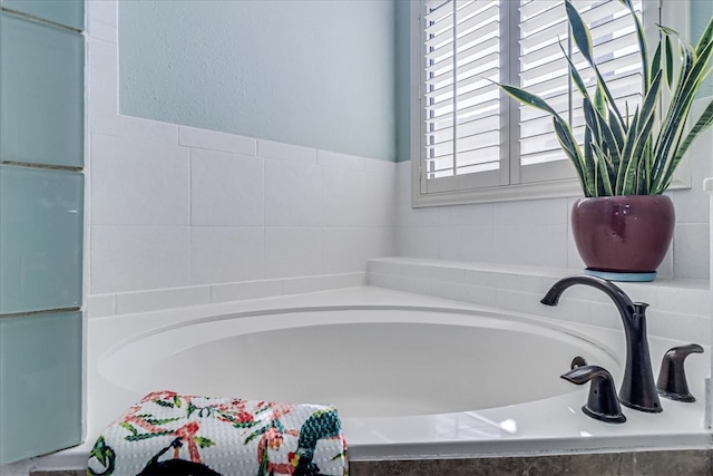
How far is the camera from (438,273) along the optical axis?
1.51m

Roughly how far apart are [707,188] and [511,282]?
77 cm

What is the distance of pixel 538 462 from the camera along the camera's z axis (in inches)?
19.5

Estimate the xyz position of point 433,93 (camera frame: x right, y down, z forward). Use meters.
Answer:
(0.36, -0.68, 1.83)

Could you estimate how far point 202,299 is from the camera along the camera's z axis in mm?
1360

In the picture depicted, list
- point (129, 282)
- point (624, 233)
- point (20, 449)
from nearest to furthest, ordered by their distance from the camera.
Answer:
point (20, 449), point (624, 233), point (129, 282)

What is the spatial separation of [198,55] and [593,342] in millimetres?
1494

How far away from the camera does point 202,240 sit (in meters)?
1.36

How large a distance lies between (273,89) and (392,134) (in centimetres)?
71

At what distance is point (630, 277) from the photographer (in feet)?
3.29

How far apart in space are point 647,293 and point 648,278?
2.7 inches

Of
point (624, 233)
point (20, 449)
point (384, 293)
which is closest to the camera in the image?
point (20, 449)

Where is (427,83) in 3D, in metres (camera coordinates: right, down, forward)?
(0.34, -0.74, 1.87)

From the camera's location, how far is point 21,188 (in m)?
0.45

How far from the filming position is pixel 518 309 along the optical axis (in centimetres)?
124

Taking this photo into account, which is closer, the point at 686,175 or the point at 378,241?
the point at 686,175

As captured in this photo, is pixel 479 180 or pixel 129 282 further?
pixel 479 180

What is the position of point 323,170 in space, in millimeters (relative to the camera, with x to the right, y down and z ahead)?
(-143, -295, 1693)

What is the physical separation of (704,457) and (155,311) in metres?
1.33

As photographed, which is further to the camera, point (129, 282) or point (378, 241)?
point (378, 241)

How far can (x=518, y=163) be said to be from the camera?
1523 mm

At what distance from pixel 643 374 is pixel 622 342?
0.37 metres

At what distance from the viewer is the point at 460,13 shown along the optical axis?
171 centimetres
